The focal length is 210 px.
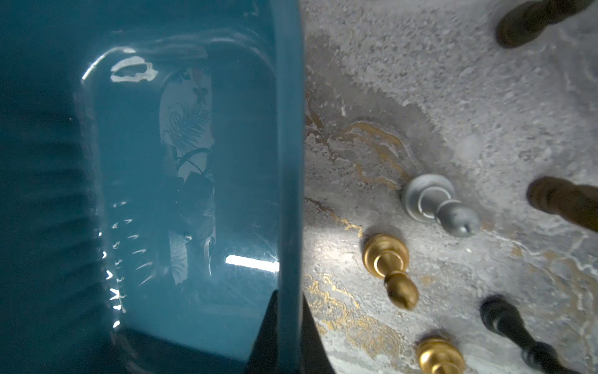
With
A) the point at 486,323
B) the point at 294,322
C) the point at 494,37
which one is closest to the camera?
the point at 294,322

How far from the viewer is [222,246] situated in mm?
135

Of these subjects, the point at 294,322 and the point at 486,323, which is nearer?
the point at 294,322

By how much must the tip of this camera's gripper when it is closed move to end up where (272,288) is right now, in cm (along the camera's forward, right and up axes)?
(3.9, -1.2, -1.2)

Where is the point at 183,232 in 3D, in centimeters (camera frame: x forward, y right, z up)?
(13.7, -7.0, -3.1)

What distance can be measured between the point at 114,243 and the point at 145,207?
0.039m

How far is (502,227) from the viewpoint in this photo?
0.114 metres

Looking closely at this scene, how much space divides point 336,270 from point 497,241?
91mm

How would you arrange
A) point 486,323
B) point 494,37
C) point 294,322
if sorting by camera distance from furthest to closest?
point 486,323
point 494,37
point 294,322

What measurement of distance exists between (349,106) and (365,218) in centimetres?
6.1

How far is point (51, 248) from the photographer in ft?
0.417

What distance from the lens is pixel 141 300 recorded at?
0.154 m

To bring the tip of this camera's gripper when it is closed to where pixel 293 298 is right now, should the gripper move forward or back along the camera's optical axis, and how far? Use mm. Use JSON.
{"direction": "back", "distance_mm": 38}

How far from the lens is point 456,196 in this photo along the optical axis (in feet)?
0.376

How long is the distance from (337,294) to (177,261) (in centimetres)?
11.0

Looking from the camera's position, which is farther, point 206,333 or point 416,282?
point 206,333

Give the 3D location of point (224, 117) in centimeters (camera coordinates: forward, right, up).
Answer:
(11.8, -3.7, 3.4)

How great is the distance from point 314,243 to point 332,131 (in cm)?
6.6

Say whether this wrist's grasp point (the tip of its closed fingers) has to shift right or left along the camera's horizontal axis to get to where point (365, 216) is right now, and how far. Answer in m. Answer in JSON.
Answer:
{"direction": "right", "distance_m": 0.045}

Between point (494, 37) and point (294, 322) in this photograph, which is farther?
point (494, 37)

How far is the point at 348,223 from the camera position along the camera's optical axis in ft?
0.420

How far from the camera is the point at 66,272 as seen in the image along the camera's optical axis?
134 mm

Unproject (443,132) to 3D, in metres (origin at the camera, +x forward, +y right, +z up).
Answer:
(0.110, 0.081, 0.025)

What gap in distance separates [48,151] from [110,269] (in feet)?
0.269

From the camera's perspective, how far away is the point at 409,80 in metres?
0.108

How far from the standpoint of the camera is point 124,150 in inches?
5.18

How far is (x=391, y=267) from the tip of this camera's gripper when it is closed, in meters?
0.057
